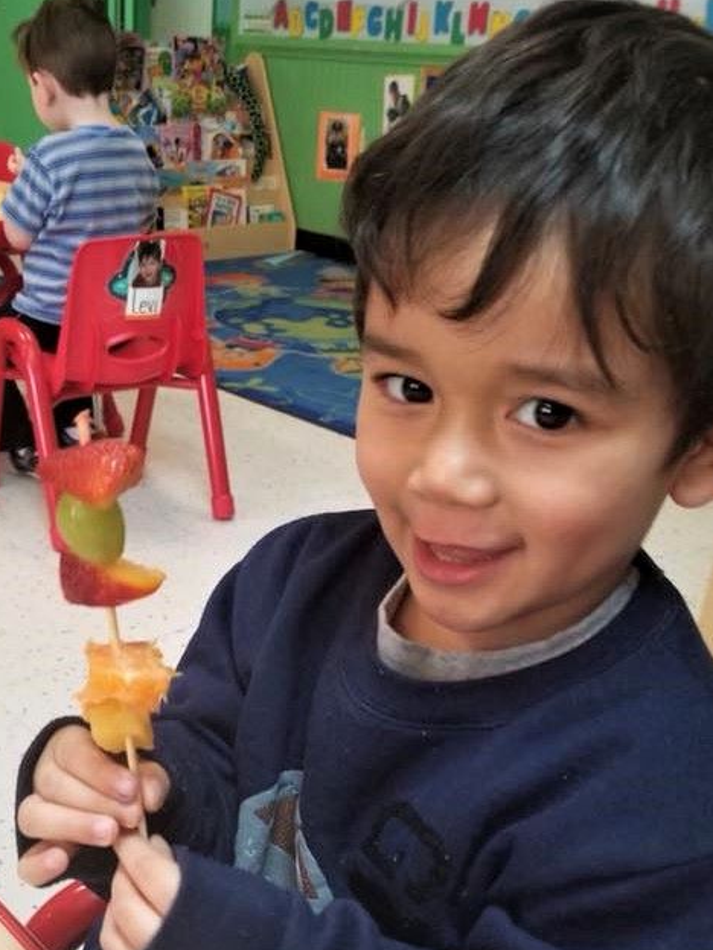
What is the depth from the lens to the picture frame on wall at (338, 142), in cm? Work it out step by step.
Edge pixels: (340, 112), (338, 181)
Actual size parallel to the image plane ≈ 33.7 cm
Apparent size = √((340 - 338)² + (181 - 112)²) = 69 px
Focal length ≈ 1150 px
Depth = focal length · actual size / apparent size = 1150 · 33.7 / 69 = 561.7 cm
